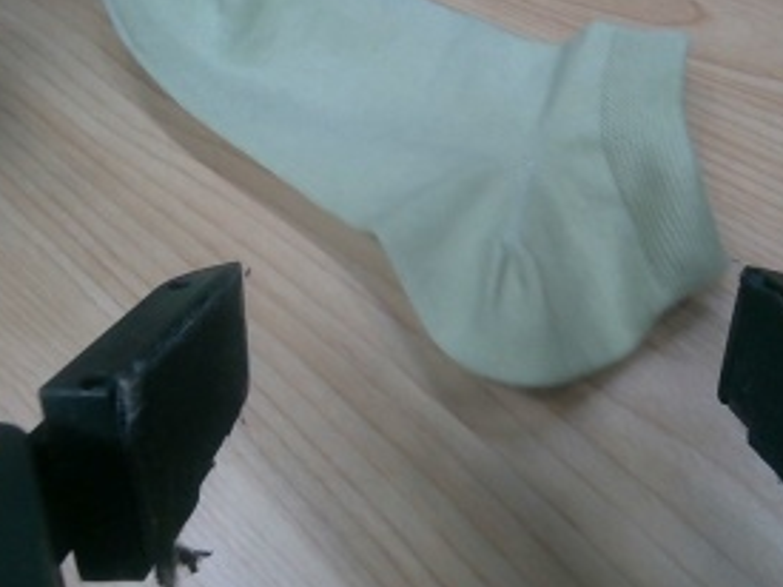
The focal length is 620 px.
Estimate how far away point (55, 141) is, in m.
0.19
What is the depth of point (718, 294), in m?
0.14
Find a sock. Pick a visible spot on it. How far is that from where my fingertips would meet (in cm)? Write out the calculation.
Where the fingertips would meet: at (472, 309), depth ≈ 11.2 cm
Sock: at (488, 143), depth ≈ 15.9 cm
Ahead = object depth - fingertip depth = 15.9 - 11.2 = 4.7 cm
Right of the fingertips ≈ 0.8 cm
Down from the fingertips ≈ -4.0 cm
Distance = √(ahead² + right² + down²) = √(4.7² + 0.8² + (-4.0)²) = 6.2 cm
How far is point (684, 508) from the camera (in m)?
0.12
